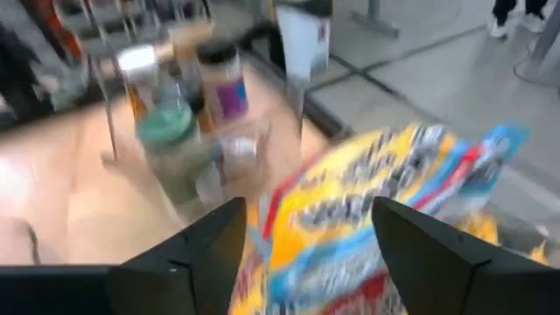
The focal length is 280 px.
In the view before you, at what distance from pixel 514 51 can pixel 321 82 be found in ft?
4.818

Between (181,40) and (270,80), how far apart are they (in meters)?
0.158

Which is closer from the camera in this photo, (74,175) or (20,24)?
(74,175)

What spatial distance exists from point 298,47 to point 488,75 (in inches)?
51.74

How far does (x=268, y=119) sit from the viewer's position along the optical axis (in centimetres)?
39.4

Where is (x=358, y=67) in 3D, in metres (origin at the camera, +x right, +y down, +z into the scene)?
(0.598, -0.707, 2.187)

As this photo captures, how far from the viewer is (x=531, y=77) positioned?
5.978ft

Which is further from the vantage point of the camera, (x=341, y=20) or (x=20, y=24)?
(x=341, y=20)

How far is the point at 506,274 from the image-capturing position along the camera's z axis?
2.00 inches

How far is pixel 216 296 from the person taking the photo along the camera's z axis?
0.074m

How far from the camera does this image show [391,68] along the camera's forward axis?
6.994 ft

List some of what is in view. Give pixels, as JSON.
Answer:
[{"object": "packet", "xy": [395, 192]}]

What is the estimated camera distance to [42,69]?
1.509 feet

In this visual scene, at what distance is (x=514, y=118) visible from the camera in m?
1.579

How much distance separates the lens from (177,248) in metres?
0.064

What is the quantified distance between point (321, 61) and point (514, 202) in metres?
1.507

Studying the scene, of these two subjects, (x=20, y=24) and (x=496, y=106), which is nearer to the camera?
(x=496, y=106)

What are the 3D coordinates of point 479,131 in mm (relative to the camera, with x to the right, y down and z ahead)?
(1090, -150, 1542)
